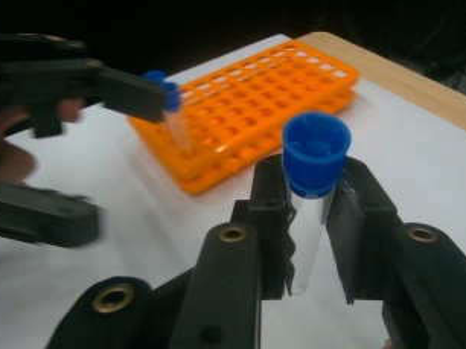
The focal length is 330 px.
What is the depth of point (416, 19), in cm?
136.2
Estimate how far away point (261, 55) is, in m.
0.42
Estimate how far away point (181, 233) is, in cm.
29.7
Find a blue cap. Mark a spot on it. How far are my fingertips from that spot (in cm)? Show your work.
Where the fingertips would meet: at (301, 184), depth ≈ 11.2 cm
Blue cap: at (317, 139), depth ≈ 8.4 cm
Forward = object depth − fingertip depth = 8.4 − 11.2 = -2.8 cm
Right of the fingertips ≈ 0.2 cm
Down from the fingertips ≈ -1.3 cm
Distance = √(forward² + right² + down²) = √((-2.8)² + 0.2² + (-1.3)²) = 3.1 cm
